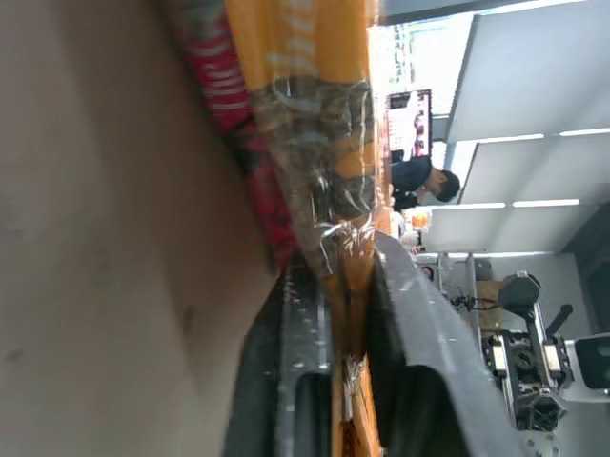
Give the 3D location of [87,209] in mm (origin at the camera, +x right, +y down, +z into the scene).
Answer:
(-46, -4, 78)

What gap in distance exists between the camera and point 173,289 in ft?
0.317

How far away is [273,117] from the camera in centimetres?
6.5

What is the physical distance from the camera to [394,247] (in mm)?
80

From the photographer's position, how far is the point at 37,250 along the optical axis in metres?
0.068

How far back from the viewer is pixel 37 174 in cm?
7.0

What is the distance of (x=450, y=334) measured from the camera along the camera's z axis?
0.064 metres

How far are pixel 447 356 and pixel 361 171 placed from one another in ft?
0.112

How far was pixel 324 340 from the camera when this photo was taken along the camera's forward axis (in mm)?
64

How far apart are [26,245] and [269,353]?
0.048 meters

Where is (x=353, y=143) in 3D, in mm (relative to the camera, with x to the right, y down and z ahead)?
(8, -15, 66)

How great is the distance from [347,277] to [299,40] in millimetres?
43

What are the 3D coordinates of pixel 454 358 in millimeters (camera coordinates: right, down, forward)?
(24, 21, 60)

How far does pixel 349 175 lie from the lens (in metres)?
0.068

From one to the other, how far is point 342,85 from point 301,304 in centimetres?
3.9

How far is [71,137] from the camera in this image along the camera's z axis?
0.078 meters
